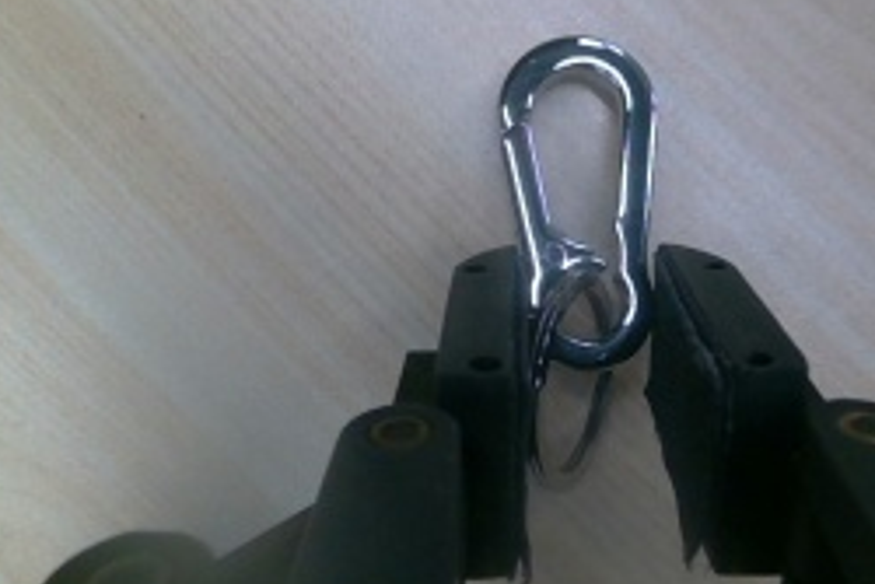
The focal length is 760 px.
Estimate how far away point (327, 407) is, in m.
0.12
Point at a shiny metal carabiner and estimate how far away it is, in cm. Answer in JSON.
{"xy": [565, 264], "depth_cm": 9.6}
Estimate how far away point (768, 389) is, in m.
0.07
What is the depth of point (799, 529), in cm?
7.5
